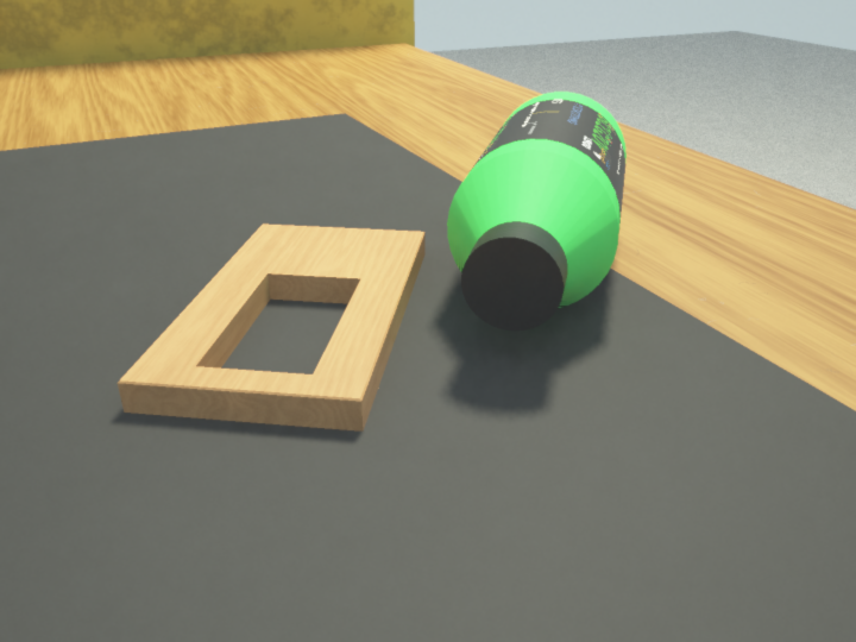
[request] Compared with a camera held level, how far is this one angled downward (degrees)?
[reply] approx. 28 degrees
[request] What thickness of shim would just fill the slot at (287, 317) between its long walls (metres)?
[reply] approx. 0.034 metres
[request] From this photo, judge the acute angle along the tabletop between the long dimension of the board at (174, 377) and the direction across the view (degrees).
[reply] approx. 82 degrees
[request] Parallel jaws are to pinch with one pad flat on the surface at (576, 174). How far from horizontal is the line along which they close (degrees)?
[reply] approx. 48 degrees
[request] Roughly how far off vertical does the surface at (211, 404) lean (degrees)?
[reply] approx. 0 degrees
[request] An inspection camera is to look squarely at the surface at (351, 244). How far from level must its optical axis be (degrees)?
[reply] approx. 90 degrees
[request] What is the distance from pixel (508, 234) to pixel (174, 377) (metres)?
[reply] approx. 0.102 metres
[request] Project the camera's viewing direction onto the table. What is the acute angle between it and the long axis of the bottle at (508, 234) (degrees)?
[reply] approx. 15 degrees
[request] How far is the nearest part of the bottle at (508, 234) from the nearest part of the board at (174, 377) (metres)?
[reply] approx. 0.018 metres
